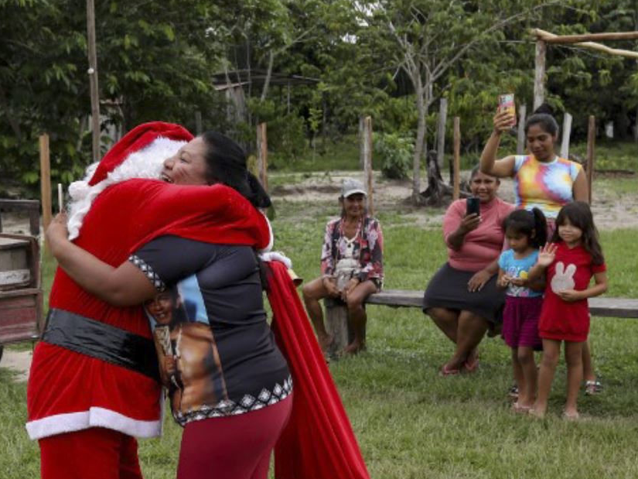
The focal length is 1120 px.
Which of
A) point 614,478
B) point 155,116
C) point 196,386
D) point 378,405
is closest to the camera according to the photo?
point 196,386

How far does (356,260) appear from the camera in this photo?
8.54 m

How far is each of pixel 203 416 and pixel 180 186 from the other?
655mm

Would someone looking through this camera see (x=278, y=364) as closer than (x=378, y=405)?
Yes

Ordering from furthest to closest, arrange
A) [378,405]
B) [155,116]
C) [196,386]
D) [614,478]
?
[155,116] > [378,405] > [614,478] > [196,386]

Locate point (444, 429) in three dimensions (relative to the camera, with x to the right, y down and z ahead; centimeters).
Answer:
(70, 106, 634)

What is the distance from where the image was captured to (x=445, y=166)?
32.6 m

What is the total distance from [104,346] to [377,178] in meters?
27.1

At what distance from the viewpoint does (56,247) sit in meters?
3.22

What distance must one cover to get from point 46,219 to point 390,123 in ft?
38.4

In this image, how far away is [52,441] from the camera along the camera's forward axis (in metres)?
3.24

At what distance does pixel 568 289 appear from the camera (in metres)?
6.66

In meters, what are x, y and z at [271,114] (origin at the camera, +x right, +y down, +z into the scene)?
(-1.16, -2.99, 26.99)

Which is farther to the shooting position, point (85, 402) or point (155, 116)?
point (155, 116)

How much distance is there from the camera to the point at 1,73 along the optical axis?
69.1 ft

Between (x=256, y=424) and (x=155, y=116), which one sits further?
(x=155, y=116)

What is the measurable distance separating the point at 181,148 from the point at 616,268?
1027 centimetres

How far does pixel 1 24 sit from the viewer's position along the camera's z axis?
20628 millimetres

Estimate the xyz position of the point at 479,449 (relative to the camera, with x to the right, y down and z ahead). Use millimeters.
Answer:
(837, 1098, 5948)

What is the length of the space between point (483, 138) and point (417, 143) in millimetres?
6572

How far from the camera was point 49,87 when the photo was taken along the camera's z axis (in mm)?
21299

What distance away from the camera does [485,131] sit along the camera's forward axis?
27.7 meters

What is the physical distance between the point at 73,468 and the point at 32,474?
7.89 ft
